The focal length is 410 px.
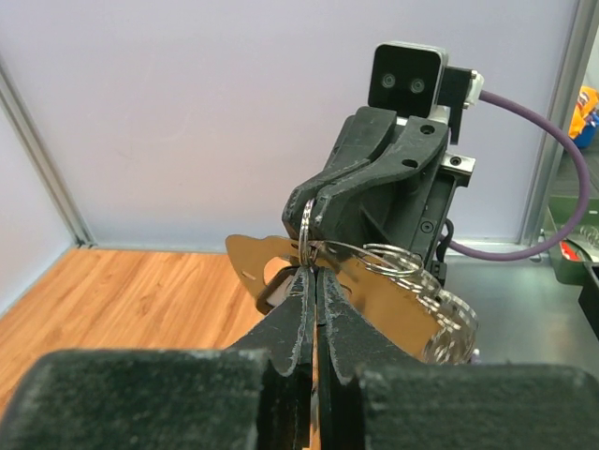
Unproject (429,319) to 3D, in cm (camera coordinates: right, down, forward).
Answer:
(4.1, 2.9, 12.4)

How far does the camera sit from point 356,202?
156 millimetres

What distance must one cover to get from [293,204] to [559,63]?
67.6 centimetres

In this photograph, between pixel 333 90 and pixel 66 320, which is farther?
pixel 66 320

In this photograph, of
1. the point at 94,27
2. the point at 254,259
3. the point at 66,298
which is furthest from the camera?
the point at 66,298

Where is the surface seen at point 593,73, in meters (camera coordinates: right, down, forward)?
(2.425, -1.247, 3.192)

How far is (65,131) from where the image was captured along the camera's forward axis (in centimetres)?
85.9

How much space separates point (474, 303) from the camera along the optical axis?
2.242ft

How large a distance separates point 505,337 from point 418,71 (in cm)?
53.5

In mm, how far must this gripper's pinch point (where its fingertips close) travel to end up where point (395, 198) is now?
70

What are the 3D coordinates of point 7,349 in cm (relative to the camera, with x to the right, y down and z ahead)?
(-51.2, 21.8, 72.6)

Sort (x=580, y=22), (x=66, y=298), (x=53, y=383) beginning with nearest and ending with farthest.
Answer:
(x=53, y=383), (x=580, y=22), (x=66, y=298)

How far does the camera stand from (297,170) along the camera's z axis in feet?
2.66

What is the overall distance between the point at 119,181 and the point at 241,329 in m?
0.46

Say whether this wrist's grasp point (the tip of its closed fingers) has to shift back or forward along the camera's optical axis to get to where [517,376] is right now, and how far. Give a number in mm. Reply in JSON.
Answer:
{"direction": "back", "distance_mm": 117}

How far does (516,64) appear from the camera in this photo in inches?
24.66

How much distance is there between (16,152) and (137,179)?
0.776 feet

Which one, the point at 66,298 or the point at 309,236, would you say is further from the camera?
the point at 66,298

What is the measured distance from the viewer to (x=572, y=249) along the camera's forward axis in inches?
29.19

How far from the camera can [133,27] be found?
27.96 inches

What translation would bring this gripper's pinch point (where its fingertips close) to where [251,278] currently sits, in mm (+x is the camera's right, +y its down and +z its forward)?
(-27, 4, 27)

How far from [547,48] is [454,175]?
21.61 inches

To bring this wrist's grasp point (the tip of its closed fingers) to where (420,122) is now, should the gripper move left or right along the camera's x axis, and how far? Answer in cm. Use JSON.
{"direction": "right", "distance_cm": 5.8}

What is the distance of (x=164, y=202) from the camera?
91.8cm

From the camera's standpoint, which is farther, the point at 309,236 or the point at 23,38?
the point at 23,38

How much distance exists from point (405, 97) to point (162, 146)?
69.2 centimetres

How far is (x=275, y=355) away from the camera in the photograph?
0.244 feet
